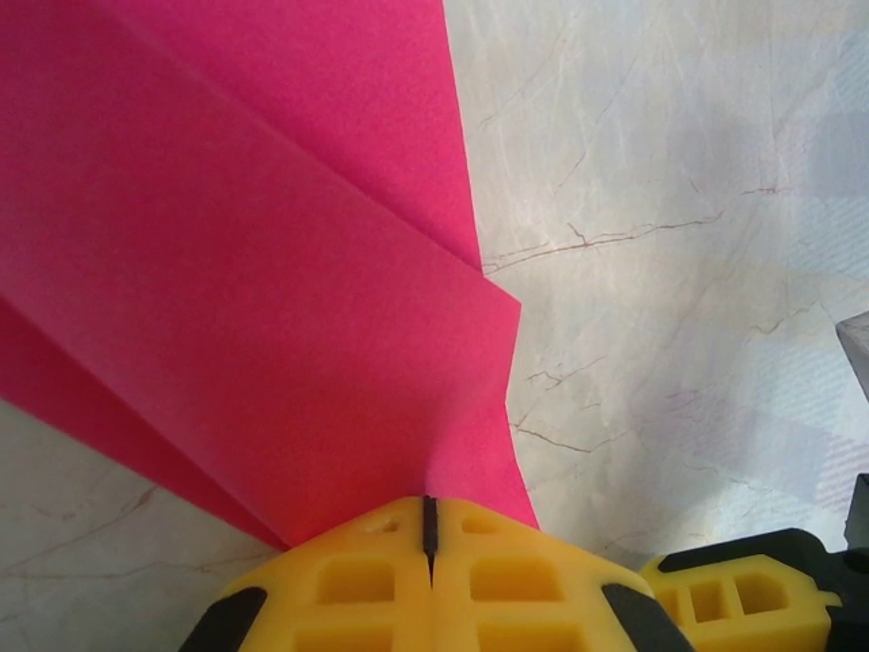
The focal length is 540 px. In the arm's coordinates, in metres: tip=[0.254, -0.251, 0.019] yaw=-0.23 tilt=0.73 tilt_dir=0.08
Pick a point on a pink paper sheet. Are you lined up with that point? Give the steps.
Pink paper sheet: pixel (179, 247)
Spot straight below the gripper: (420, 522)
Offset right in the picture: about -0.035 m
Offset up in the picture: about 0.051 m
Picture right, in the arm's axes = (cos(yaw), sin(yaw)) = (cos(-0.23), sin(-0.23)) = (0.974, -0.228)
Picture up, in the arm's axes = (-sin(yaw), cos(yaw)) = (0.228, 0.974)
Move = offset right * picture right + offset up * picture up = -0.035 * (0.974, -0.228) + 0.051 * (0.228, 0.974) = (-0.022, 0.058) m
New position = tip + move = (0.254, -0.251) + (-0.022, 0.058) = (0.232, -0.193) m
Distance to move = sqrt((-0.022)^2 + 0.058^2) = 0.062 m
Lined up (within 0.02 m)? 0.062 >= 0.02, so no
